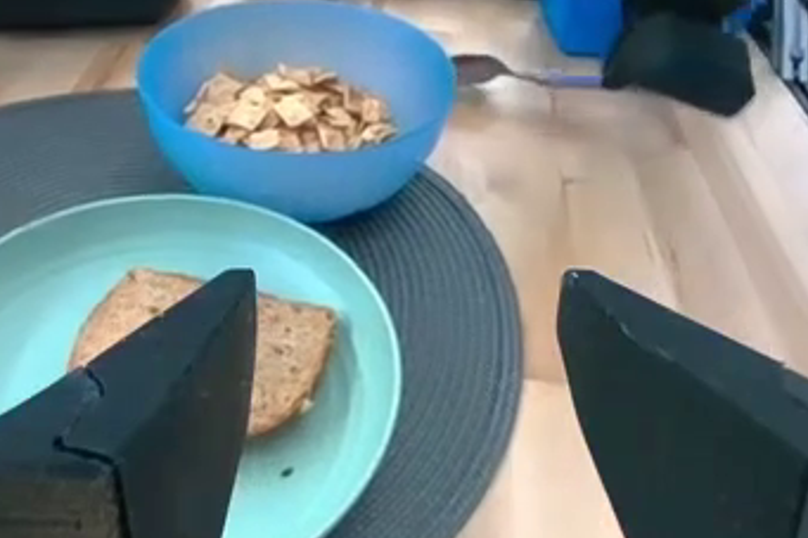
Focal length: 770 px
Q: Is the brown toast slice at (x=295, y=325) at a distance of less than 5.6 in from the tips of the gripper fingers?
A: no
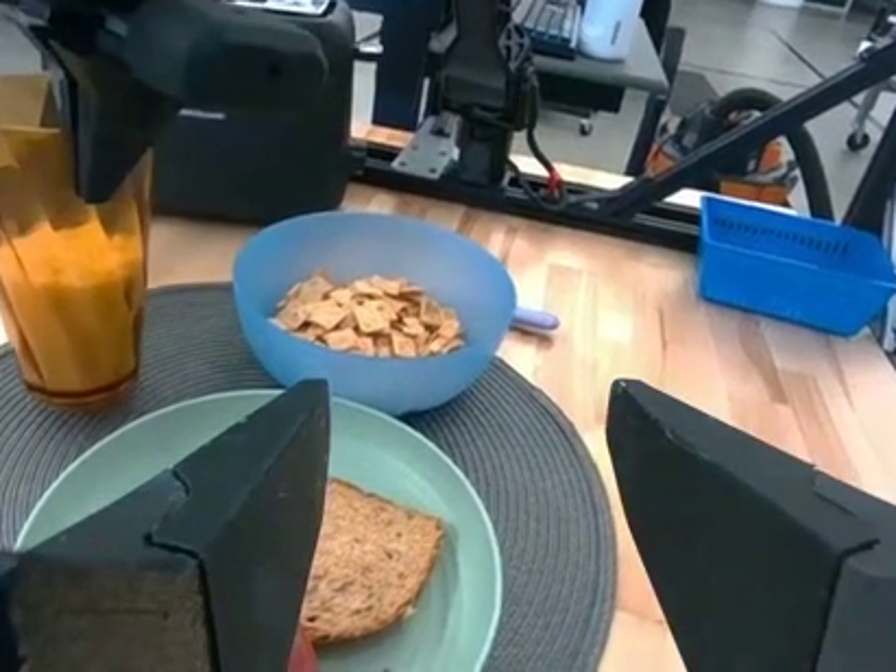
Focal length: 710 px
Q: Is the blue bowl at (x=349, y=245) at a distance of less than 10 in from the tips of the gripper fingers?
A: no
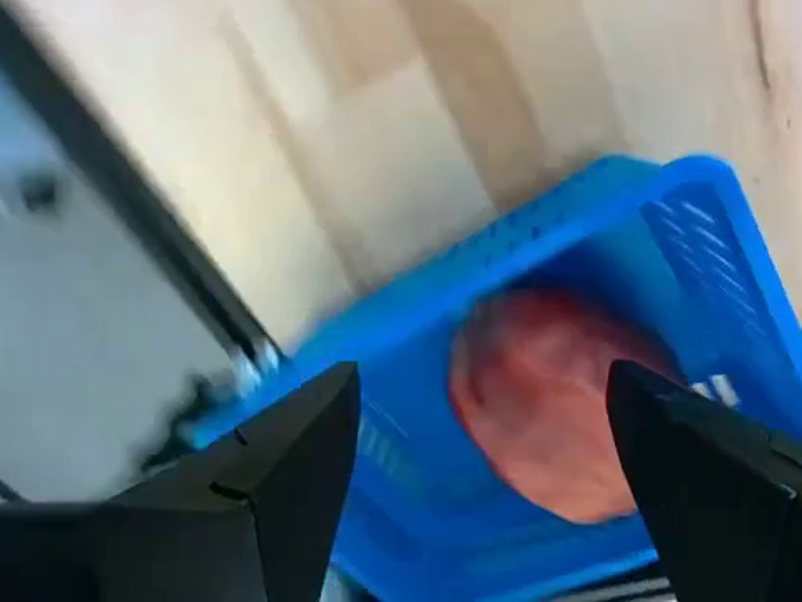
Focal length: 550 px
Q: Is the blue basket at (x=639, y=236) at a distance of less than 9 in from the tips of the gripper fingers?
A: yes
